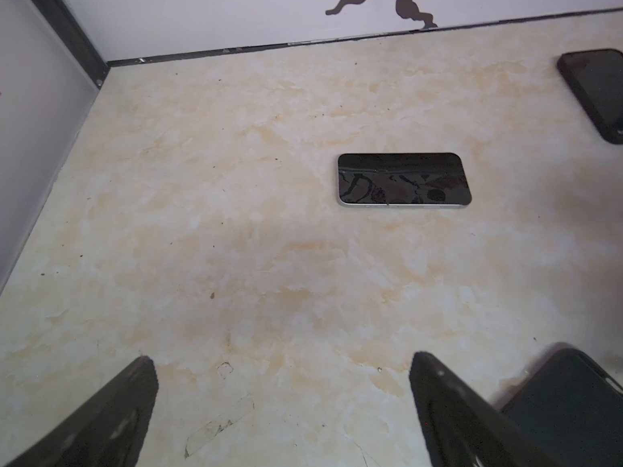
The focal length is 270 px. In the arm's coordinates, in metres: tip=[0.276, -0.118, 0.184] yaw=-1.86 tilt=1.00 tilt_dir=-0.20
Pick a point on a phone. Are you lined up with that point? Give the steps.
Phone: pixel (404, 179)
Where the gripper would land if lowered straight down: (303, 383)
Offset right in the picture ≈ 0.129 m
Offset up in the picture ≈ 0.196 m
Picture right, in the arm's axes = (cos(yaw), sin(yaw)) = (cos(-1.86), sin(-1.86)) = (-0.285, -0.958)
Picture up, in the arm's axes = (-sin(yaw), cos(yaw)) = (0.958, -0.285)
Move = offset right × picture right + offset up × picture up = 0.129 × (-0.285, -0.958) + 0.196 × (0.958, -0.285) = (0.151, -0.179) m
Target = tip + move = (0.276, -0.118) + (0.151, -0.179) = (0.427, -0.297) m
Distance to move = √(0.151² + (-0.179)²) = 0.234 m
Lined up (within 0.02 m)? 0.234 ≥ 0.02, so no
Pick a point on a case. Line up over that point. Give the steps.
Case: pixel (579, 410)
Where the gripper would land if lowered straight down: (303, 383)
Offset right in the picture ≈ 0.216 m
Offset up in the picture ≈ -0.019 m
Picture right, in the arm's axes = (cos(yaw), sin(yaw)) = (cos(-1.86), sin(-1.86)) = (-0.285, -0.958)
Picture up, in the arm's axes = (-sin(yaw), cos(yaw)) = (0.958, -0.285)
Move = offset right × picture right + offset up × picture up = 0.216 × (-0.285, -0.958) + (-0.019) × (0.958, -0.285) = (-0.080, -0.202) m
Target = tip + move = (0.276, -0.118) + (-0.080, -0.202) = (0.196, -0.320) m
Distance to move = √((-0.080)² + (-0.202)²) = 0.217 m
Lined up already (within 0.02 m)? 0.217 ≥ 0.02, so no
